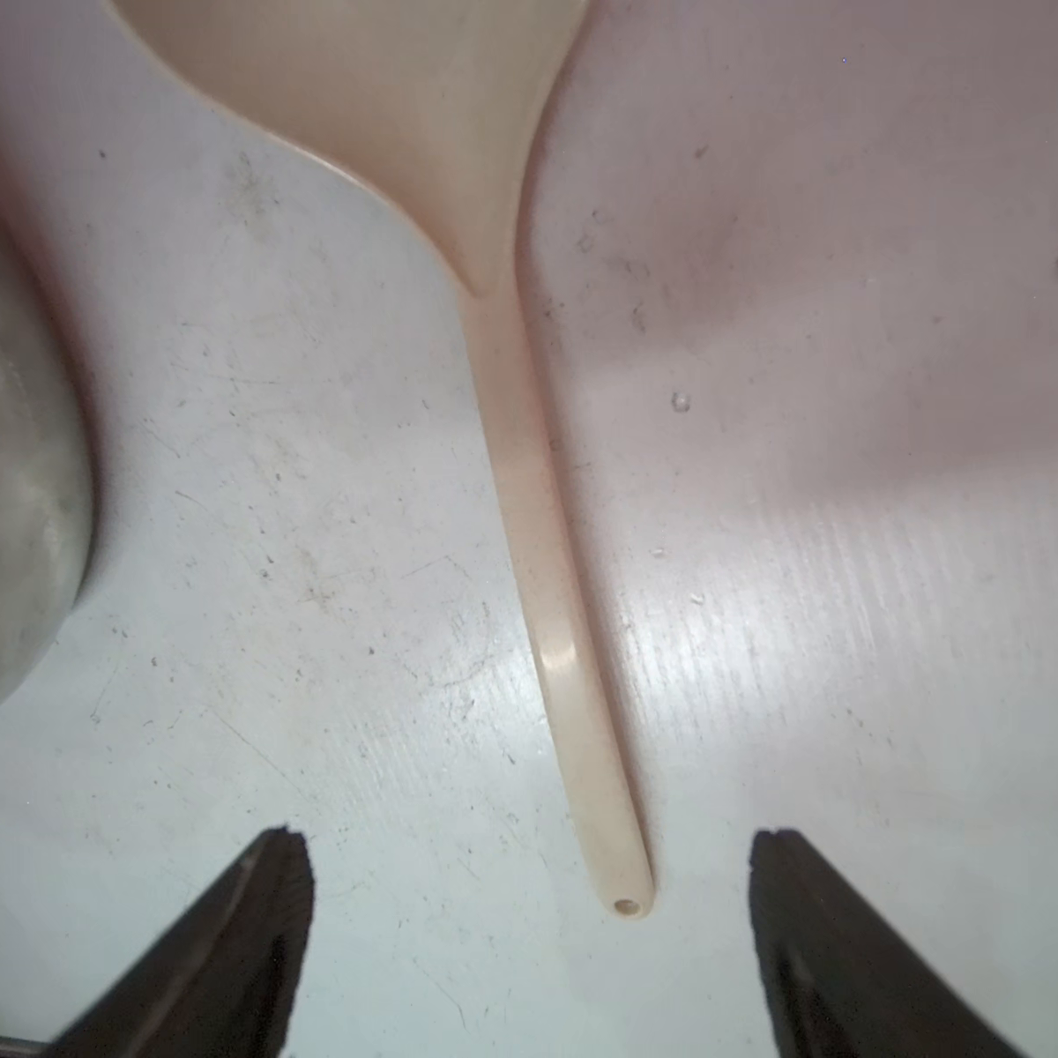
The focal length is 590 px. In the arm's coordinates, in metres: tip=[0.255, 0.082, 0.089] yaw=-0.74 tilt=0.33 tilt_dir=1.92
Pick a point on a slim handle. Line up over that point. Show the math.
Slim handle: pixel (549, 597)
Spot straight below the gripper: (631, 621)
Error right in the image ≈ -0.022 m
Error up in the image ≈ 0.008 m
Image right, in the arm's axes = (cos(yaw), sin(yaw)) = (cos(-0.74), sin(-0.74)) = (0.738, -0.674)
Image up, in the arm's axes = (-sin(yaw), cos(yaw)) = (0.674, 0.738)
Move = error right · image right + error up · image up = -0.022 · (0.738, -0.674) + 0.008 · (0.674, 0.738) = (-0.011, 0.021) m
New position = tip + move = (0.255, 0.082) + (-0.011, 0.021) = (0.244, 0.103) m
Length of the move = √((-0.011)² + 0.021²) = 0.024 m
Lined up before moving (within 0.02 m)? 0.024 ≥ 0.02, so no
